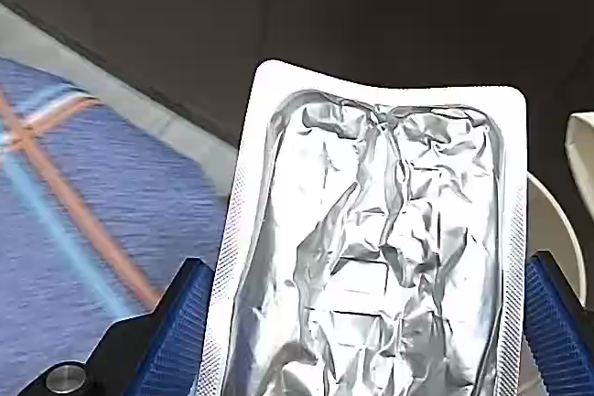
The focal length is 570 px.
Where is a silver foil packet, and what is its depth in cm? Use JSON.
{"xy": [361, 352], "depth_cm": 10.9}
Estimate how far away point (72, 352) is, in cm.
18.4
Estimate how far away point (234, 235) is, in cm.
12.0
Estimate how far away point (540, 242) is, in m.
0.41
